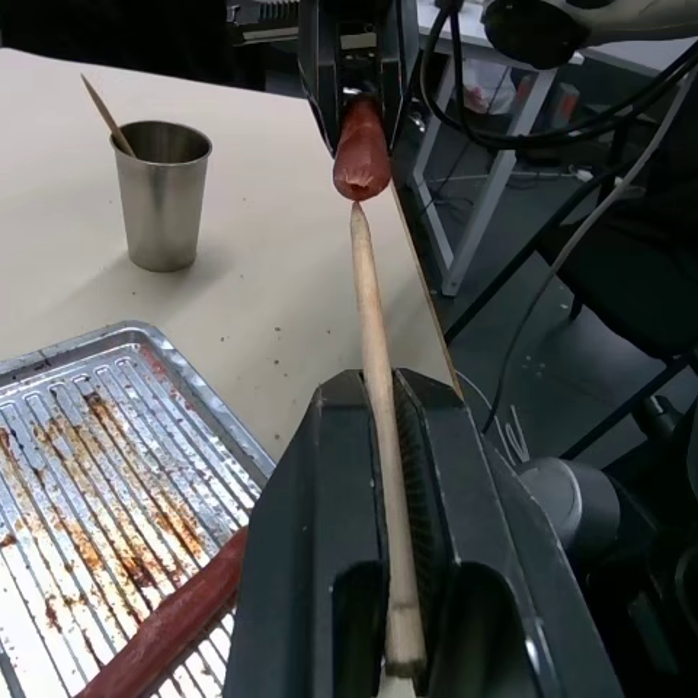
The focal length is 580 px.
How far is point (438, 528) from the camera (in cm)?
6.2
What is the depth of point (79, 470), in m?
0.264
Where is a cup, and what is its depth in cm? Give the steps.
Pixel: (160, 194)
Endpoints: (161, 122), (161, 271)
Size in pixels = 271 - 122 = 149 px
True size ~ 10.2 cm
Distance = focal length * true size / size in pixels = 580 * 10.2 / 149 = 39.7 cm
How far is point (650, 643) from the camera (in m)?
0.333
